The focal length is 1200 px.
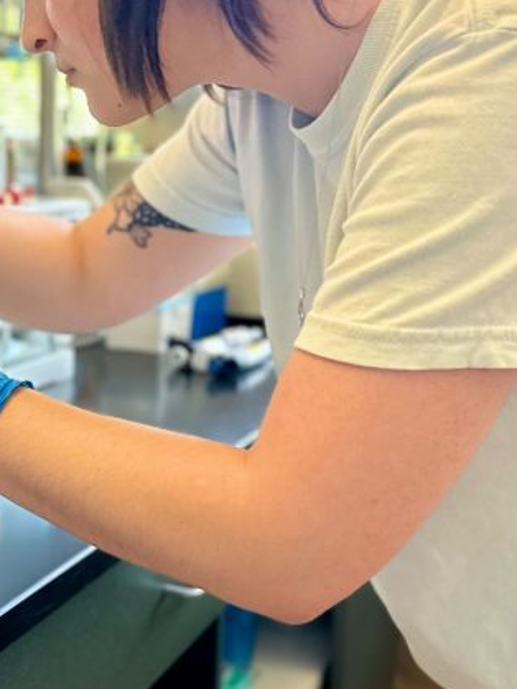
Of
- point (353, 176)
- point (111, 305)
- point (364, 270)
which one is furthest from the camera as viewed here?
point (111, 305)

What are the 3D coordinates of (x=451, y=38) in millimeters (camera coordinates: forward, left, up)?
(691, -107, 172)

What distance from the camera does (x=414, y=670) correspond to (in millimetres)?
2852

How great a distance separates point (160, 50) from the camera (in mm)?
772

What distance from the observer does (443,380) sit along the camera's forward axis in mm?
644

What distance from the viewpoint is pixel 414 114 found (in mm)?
669

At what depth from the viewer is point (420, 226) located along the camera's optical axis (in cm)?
64

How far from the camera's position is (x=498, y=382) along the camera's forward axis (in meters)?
0.66

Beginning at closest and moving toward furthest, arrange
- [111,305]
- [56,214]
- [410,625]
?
[410,625] → [111,305] → [56,214]

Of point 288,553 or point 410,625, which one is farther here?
point 410,625

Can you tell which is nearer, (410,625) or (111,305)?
(410,625)

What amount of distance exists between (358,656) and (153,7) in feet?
4.70

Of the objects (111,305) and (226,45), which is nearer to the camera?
(226,45)

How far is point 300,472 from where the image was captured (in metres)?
0.64

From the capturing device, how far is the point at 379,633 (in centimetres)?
209

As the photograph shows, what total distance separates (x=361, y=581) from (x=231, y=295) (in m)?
1.44

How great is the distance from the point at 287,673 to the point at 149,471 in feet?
4.20

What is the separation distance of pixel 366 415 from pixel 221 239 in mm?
576

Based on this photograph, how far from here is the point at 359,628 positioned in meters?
1.95

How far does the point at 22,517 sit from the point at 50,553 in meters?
0.10

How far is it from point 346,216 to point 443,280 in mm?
169

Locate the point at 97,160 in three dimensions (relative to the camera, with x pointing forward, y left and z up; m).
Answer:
(2.17, 0.29, 0.34)

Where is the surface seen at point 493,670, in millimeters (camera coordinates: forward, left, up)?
(839, -157, -220)
